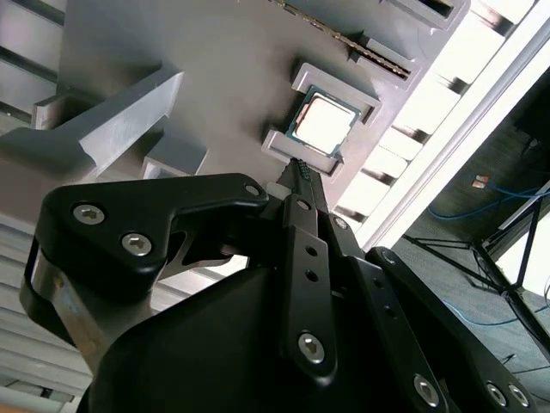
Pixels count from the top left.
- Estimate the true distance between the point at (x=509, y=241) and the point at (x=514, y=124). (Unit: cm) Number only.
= 39.4
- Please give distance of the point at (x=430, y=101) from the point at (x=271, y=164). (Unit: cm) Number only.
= 11.9
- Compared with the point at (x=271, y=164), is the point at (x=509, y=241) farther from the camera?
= Yes.
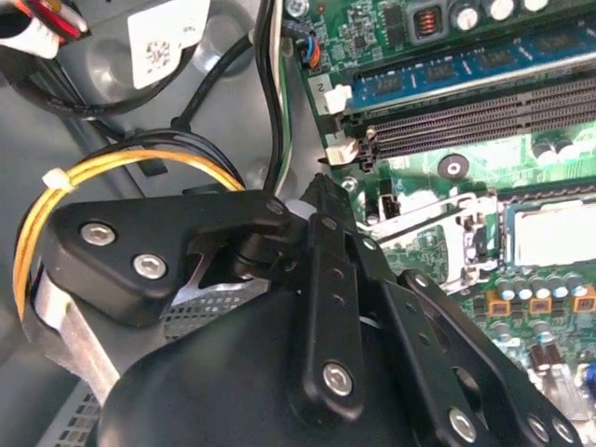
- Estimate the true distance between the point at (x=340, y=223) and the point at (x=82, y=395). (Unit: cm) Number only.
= 11.3
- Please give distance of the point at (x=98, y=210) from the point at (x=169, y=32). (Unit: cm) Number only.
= 4.0
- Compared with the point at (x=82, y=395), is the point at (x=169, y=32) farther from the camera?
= No.
